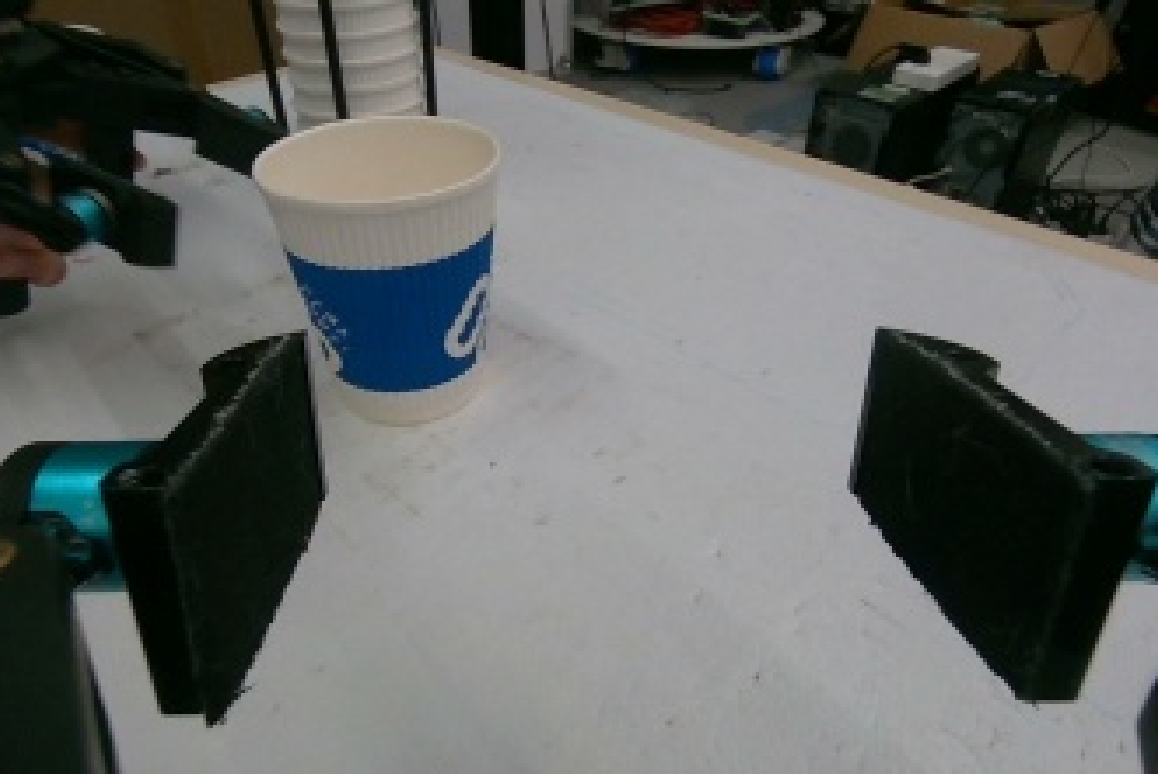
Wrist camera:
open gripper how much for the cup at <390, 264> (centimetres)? My estimate is 6.5 centimetres.
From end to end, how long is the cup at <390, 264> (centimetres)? It's about 10.8 centimetres long.
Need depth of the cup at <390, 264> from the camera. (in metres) Around 0.234 metres.
